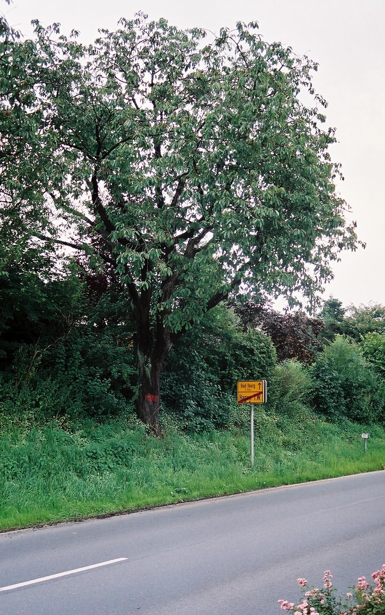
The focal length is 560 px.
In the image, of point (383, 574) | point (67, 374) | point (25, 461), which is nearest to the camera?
point (383, 574)

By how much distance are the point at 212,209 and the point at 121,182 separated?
111 inches

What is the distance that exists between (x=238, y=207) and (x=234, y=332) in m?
9.57

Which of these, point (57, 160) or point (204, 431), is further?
point (204, 431)

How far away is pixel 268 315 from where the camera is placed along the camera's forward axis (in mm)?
27031

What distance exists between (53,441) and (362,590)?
385 inches

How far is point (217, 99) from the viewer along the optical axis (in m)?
14.6

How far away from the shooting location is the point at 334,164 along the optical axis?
54.2 feet

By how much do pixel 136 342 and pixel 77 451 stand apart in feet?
16.1

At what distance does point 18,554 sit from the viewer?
768cm

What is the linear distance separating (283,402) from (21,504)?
1507cm

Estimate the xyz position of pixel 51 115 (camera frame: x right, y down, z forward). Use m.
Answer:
(-3.79, -5.17, 15.07)

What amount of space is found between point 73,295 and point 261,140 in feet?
24.6

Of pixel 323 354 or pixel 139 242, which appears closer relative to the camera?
pixel 139 242

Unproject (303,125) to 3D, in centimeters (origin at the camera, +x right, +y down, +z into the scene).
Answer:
(291, -476, 1467)

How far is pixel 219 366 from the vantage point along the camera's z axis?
22625 millimetres

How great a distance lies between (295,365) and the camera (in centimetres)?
2545

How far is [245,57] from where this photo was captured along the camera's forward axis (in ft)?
48.0

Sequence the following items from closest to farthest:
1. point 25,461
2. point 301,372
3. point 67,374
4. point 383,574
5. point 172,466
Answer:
point 383,574 → point 25,461 → point 172,466 → point 67,374 → point 301,372

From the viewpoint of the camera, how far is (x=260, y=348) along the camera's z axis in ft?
76.9

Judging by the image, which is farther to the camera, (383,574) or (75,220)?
(75,220)

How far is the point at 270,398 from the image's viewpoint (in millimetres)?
23344

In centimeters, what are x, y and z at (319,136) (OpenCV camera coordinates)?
(359, -483, 1579)
